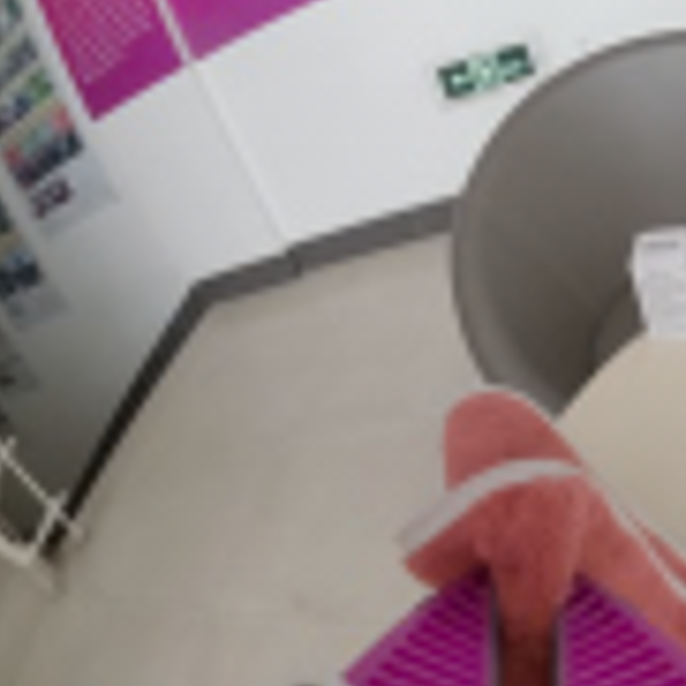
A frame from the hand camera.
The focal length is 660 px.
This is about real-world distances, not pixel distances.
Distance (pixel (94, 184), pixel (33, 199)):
0.5m.
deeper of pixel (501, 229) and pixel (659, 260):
Pixel (501, 229).
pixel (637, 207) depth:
1.0m.
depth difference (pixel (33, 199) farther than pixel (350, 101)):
0.8m.
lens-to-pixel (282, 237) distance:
2.9m.
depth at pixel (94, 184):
3.0m.
